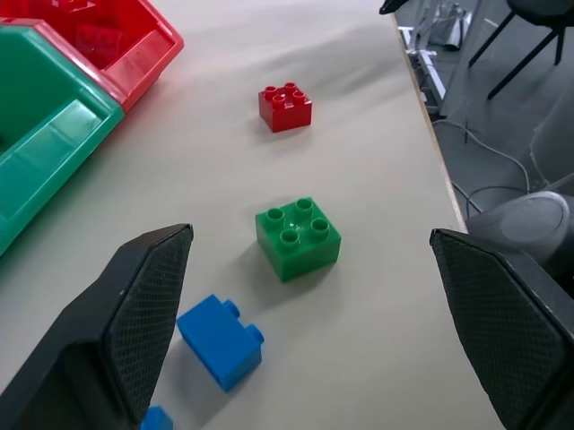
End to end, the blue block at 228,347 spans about 3.4 centimeters.
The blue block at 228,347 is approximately 2.0 centimeters in width.
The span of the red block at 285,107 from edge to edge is 4.0 centimeters.
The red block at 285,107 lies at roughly 25.2 centimeters from the camera.
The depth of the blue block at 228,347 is 13.5 centimeters.
